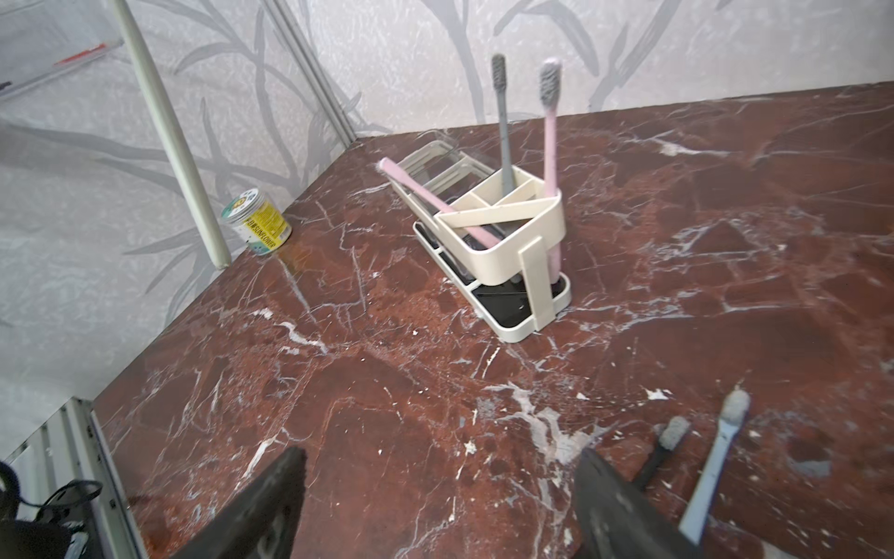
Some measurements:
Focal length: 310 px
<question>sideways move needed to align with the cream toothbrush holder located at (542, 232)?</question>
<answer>7.5 centimeters to the right</answer>
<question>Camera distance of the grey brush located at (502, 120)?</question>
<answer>24.8 centimeters</answer>
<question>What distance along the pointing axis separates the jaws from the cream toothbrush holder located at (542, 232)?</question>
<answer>15.7 centimeters</answer>
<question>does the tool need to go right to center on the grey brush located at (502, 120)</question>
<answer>yep</answer>
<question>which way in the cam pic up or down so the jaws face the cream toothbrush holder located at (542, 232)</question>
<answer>up</answer>
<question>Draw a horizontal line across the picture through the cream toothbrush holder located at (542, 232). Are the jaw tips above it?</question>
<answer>nope</answer>
